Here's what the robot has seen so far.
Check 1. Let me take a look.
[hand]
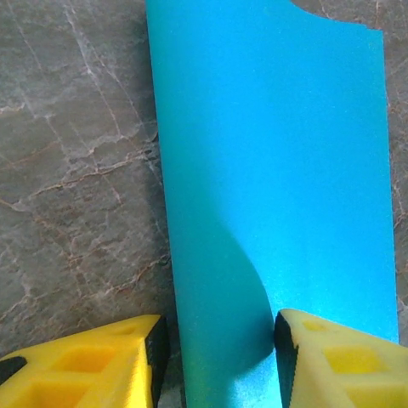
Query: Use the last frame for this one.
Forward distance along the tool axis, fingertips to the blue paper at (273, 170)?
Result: 27mm
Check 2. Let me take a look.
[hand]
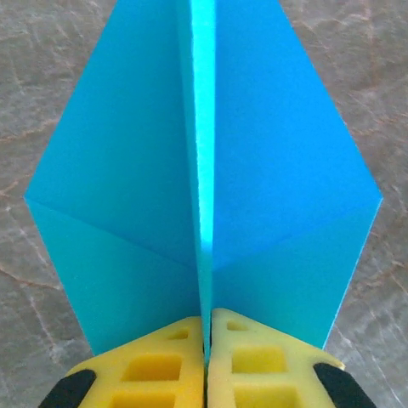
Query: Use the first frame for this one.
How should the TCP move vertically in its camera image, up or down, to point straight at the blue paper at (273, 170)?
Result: up
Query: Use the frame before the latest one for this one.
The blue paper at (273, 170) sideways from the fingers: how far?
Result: 18mm to the right
